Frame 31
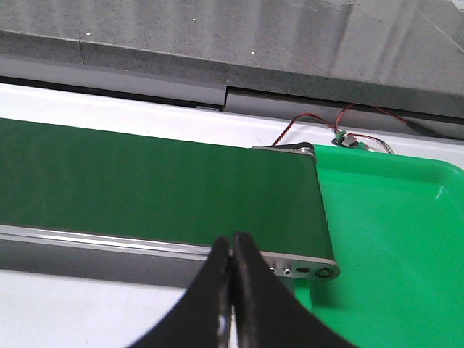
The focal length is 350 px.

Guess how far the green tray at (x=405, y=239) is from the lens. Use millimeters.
Around 418 millimeters.

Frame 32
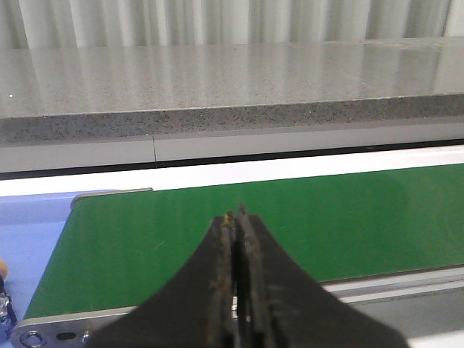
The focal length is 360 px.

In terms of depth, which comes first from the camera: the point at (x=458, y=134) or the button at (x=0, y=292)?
The button at (x=0, y=292).

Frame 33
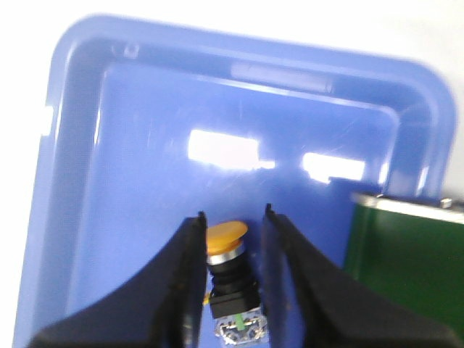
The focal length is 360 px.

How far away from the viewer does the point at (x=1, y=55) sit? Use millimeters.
Around 257 millimeters.

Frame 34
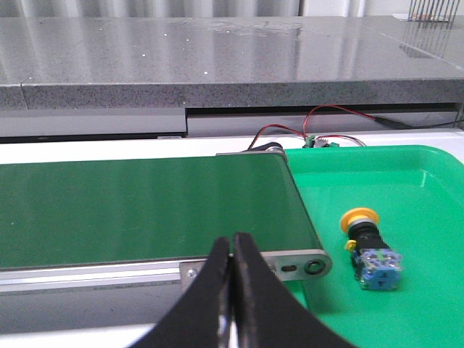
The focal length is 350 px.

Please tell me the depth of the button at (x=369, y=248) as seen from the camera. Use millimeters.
Around 316 millimeters.

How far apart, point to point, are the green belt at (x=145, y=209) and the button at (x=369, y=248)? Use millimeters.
Around 201 millimeters.

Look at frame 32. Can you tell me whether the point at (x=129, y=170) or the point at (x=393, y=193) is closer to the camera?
The point at (x=393, y=193).

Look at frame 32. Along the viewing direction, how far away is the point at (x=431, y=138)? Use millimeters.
Around 620 millimeters.

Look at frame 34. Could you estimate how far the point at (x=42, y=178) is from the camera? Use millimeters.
Around 350 millimeters.

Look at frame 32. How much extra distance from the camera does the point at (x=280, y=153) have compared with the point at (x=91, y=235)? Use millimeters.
Around 284 millimeters.

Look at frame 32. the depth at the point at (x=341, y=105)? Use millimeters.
Around 560 millimeters.

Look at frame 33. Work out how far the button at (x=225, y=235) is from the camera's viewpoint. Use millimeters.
Around 207 millimeters.

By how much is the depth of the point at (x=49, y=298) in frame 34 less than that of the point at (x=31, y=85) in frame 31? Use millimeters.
309 millimeters.

